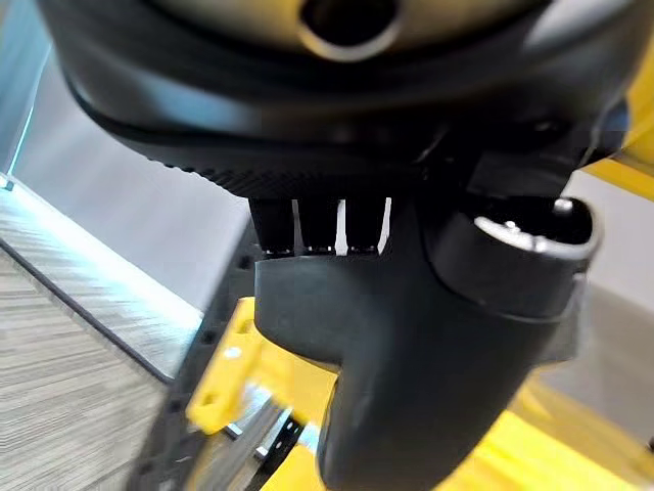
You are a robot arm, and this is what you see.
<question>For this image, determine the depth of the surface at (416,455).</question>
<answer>7.3 cm</answer>
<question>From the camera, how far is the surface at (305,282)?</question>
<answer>8.7 cm</answer>
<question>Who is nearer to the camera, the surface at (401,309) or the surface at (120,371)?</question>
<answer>The surface at (401,309)</answer>
